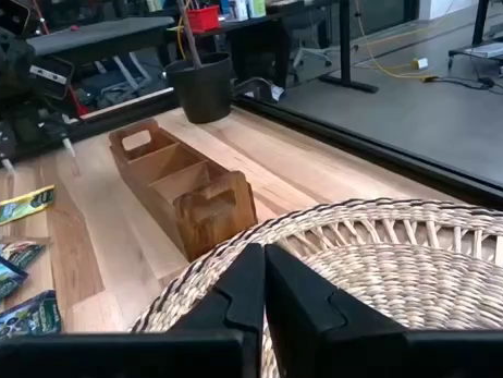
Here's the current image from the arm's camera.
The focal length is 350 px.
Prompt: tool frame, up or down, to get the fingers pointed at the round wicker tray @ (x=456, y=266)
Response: The gripper should go down.

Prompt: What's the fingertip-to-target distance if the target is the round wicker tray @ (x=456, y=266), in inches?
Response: 9 inches, roughly.

